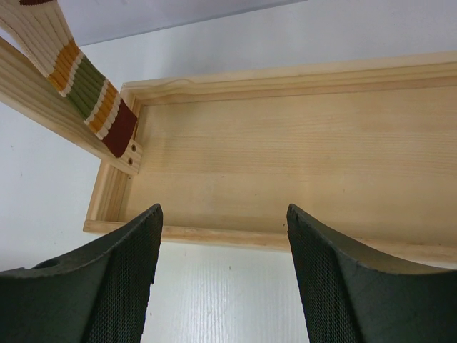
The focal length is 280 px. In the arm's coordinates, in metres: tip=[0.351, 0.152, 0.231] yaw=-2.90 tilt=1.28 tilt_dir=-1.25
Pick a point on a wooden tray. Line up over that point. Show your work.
Wooden tray: pixel (350, 141)
Where the gripper would land: (269, 250)
Error right in the picture ≈ 0.110 m
Error up in the picture ≈ 0.139 m
Picture right, in the arm's axes = (cos(yaw), sin(yaw)) = (cos(-2.90), sin(-2.90)) = (-0.971, -0.239)
Picture up, in the arm's axes = (-sin(yaw), cos(yaw)) = (0.239, -0.971)
Move = error right × picture right + error up × picture up = 0.110 × (-0.971, -0.239) + 0.139 × (0.239, -0.971) = (-0.074, -0.161) m
New position = tip + move = (0.351, 0.152) + (-0.074, -0.161) = (0.277, -0.009) m
Length of the move = √((-0.074)² + (-0.161)²) = 0.177 m
Lined up before moving (within 0.02 m)? 0.177 ≥ 0.02, so no
